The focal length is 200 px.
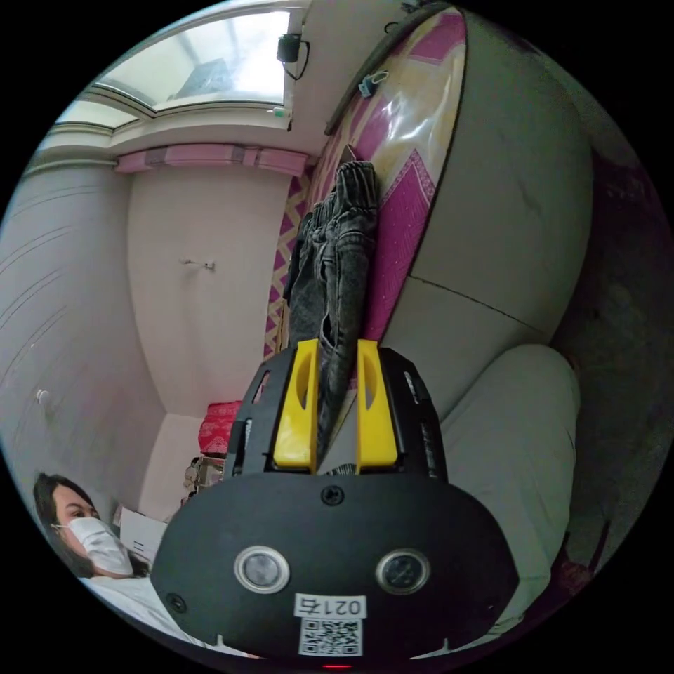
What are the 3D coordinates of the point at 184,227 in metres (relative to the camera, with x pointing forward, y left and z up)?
(1.918, 2.069, 1.533)

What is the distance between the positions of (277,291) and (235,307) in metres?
0.71

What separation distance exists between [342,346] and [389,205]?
241 mm

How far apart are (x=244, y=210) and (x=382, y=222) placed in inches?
105.62

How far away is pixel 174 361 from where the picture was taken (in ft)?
9.30

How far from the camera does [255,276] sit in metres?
2.59

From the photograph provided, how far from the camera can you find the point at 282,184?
2.04m

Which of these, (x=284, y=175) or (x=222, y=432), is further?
(x=222, y=432)

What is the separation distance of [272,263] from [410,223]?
8.965 feet

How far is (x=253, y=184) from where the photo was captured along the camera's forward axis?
1.93 meters

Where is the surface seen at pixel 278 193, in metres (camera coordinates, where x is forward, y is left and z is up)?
(2.085, 0.792, 1.924)

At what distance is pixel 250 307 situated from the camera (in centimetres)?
282.1

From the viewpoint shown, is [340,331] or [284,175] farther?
[284,175]

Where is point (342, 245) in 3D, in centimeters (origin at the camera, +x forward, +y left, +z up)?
(27.6, -0.4, 14.4)

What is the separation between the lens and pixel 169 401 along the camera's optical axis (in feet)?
10.54

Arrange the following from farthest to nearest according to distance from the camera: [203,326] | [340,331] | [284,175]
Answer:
1. [203,326]
2. [284,175]
3. [340,331]

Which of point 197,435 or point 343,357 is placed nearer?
point 343,357

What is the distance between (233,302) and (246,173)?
1.83m

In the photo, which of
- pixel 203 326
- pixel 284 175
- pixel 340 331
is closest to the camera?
pixel 340 331

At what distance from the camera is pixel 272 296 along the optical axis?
2.78m

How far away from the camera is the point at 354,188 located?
9.72 inches

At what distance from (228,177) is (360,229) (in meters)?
2.83

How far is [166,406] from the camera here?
3231 millimetres
